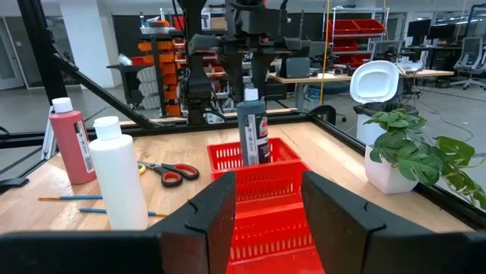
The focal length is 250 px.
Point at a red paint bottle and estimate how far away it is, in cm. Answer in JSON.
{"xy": [66, 120], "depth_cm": 43.2}
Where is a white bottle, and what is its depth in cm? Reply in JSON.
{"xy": [112, 151], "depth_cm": 28.9}
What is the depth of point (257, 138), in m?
0.410
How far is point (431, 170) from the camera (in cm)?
31.6
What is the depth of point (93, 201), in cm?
41.8
